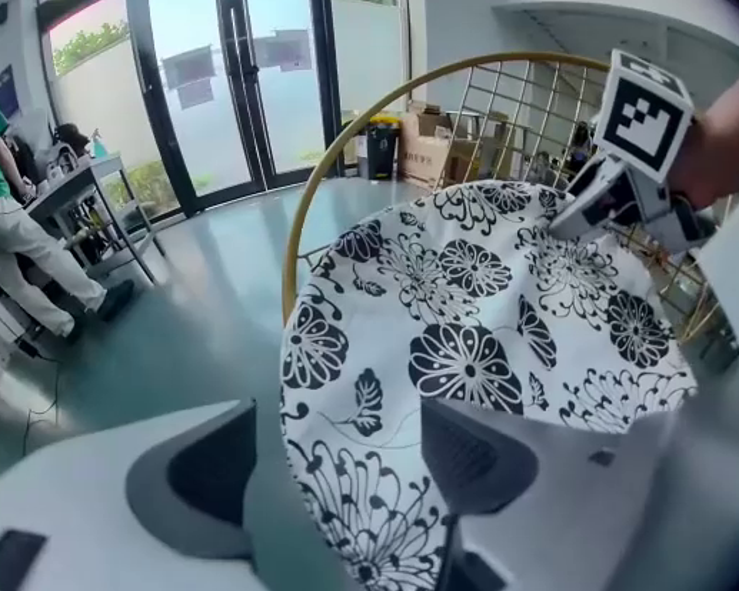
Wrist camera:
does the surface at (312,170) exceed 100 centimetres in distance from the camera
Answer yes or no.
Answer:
Yes
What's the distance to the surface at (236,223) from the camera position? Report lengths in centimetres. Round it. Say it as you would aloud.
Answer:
One hundred thirty-six centimetres
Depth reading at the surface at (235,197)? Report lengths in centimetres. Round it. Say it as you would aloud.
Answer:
One hundred seventy-two centimetres
